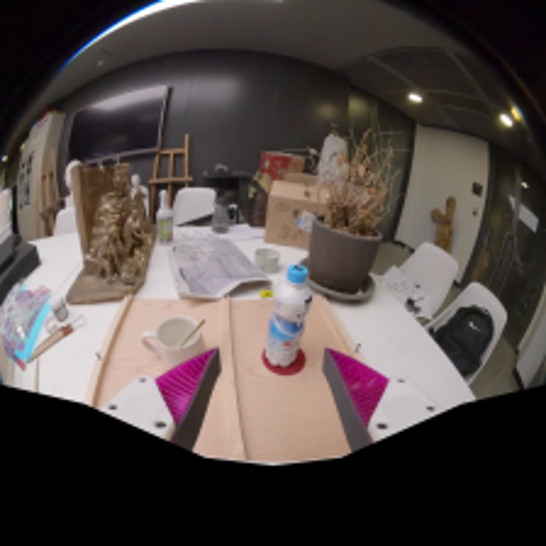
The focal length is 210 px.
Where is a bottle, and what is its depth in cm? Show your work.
Pixel: (293, 298)
Opposite edges: (273, 314), (302, 318)
Span in the image = sqrt((302 - 273)^2 + (318 - 314)^2) = 29 px
Actual span: about 4.7 cm
Distance from the camera = focal length * actual span / span in the image = 210 * 4.7 / 29 = 34.0 cm
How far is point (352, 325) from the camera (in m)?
0.53
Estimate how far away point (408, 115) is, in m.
2.39
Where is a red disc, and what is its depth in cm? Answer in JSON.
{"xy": [296, 366], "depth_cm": 39.7}
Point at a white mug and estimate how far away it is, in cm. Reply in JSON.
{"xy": [181, 330], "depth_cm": 37.6}
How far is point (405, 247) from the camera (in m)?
3.48
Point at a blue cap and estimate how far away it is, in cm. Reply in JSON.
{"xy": [296, 274], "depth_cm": 31.5}
